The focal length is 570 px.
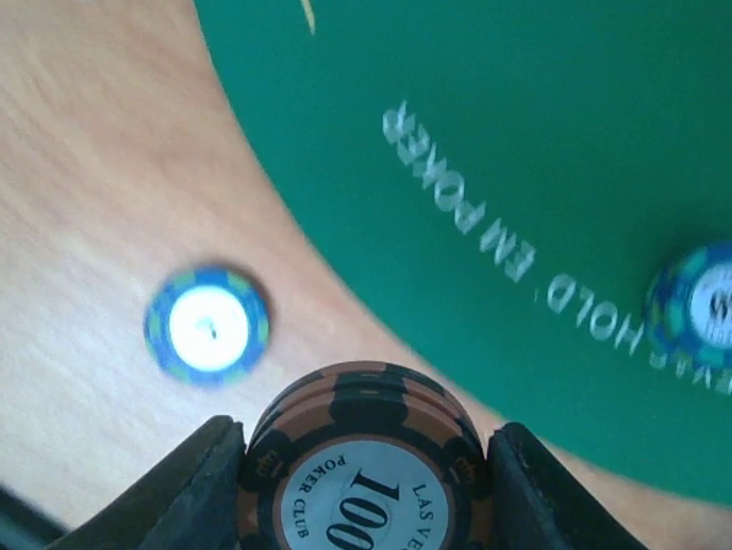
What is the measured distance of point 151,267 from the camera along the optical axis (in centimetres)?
19.3

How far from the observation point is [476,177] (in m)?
0.19

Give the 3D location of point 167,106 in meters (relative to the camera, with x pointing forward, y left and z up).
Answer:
(0.188, 0.067, 0.057)

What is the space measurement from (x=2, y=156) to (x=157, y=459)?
116 millimetres

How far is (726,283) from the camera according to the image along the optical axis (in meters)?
0.18

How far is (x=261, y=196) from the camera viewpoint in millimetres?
192

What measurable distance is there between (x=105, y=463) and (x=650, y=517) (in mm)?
197

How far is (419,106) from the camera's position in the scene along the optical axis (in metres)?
0.19

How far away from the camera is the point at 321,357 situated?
0.20 meters

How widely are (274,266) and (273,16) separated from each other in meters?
0.08

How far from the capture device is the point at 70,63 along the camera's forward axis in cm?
18.5

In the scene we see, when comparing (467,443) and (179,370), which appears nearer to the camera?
(467,443)

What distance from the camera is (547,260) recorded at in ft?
0.65

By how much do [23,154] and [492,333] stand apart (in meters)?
0.17

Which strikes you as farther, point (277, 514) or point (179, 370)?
point (179, 370)

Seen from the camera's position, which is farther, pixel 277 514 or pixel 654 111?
pixel 654 111

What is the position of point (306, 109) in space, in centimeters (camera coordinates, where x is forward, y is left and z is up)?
(18.8, 2.0, 5.5)

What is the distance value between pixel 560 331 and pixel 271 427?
139 millimetres

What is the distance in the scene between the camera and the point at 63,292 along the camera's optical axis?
0.633 feet

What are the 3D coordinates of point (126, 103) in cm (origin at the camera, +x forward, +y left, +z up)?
(18.7, 8.0, 5.7)

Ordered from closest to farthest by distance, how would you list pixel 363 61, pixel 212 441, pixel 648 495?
pixel 212 441, pixel 363 61, pixel 648 495

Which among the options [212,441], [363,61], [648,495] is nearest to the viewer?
[212,441]

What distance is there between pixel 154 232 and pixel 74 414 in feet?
0.23
